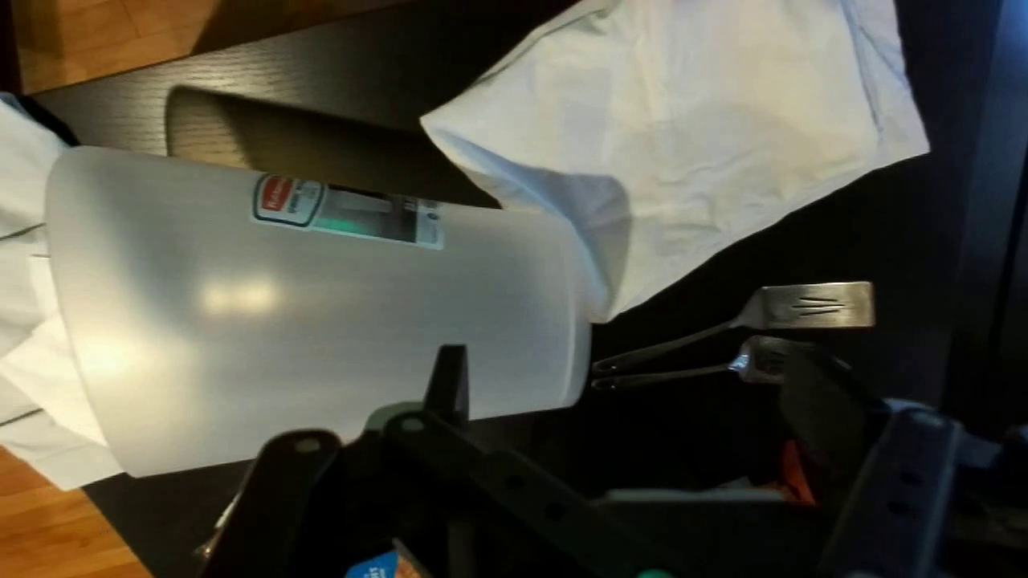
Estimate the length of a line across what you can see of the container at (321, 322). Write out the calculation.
True span ~ 33.2 cm
Edges: (55, 303), (586, 381)
Span in pixels = sqrt((586 - 55)**2 + (381 - 303)**2) = 537 px
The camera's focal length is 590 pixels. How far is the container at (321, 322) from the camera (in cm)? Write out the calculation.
Depth = focal length * true span / span in pixels = 590 * 33.2 / 537 = 36.5 cm
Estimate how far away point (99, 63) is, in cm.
109.6
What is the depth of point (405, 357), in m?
0.388
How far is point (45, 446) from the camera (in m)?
0.550
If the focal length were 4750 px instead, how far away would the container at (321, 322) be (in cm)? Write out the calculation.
Depth = focal length * true span / span in pixels = 4750 * 33.2 / 537 = 293.7 cm
